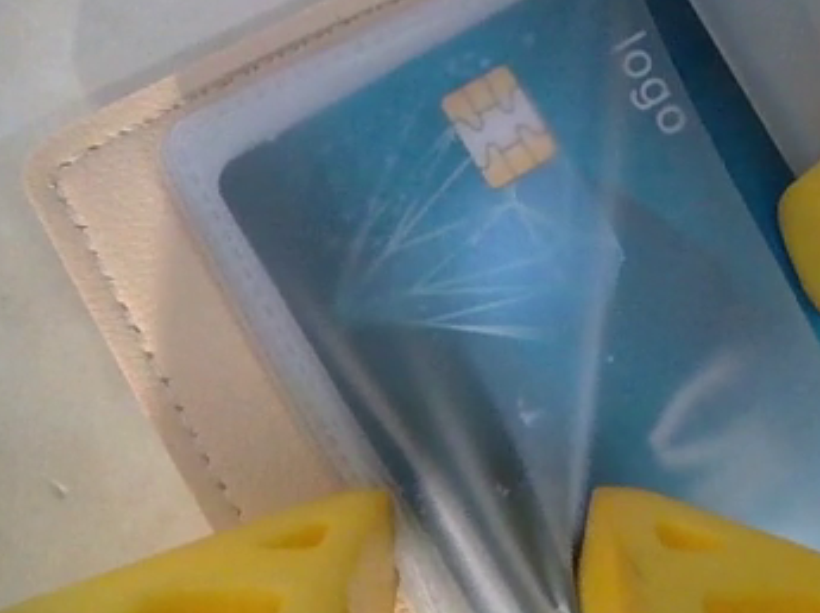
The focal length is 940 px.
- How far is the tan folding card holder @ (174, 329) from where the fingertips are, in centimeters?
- I estimate 4.0 cm.
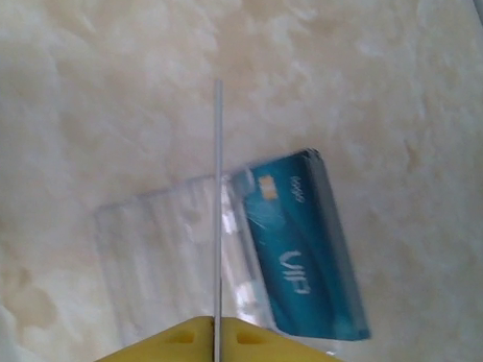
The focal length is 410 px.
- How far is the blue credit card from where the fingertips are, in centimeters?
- I estimate 11.0 cm.
